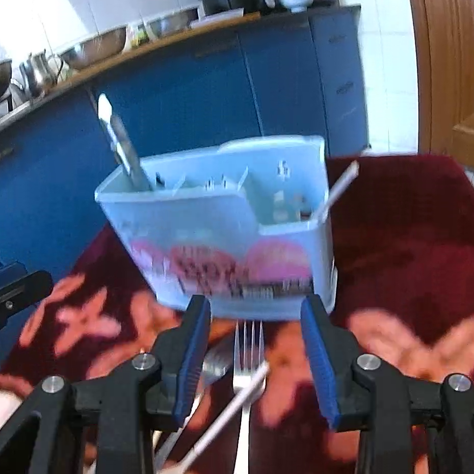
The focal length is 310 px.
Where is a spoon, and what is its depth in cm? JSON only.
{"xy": [123, 143], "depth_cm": 27.3}
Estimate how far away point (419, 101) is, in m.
1.272
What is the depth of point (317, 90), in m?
1.165
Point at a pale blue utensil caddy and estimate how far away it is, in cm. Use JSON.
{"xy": [222, 248], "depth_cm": 23.6}
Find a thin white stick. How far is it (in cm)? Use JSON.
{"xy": [225, 419], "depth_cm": 19.9}
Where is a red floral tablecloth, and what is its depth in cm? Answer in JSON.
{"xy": [421, 238], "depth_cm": 31.2}
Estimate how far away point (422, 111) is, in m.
1.290
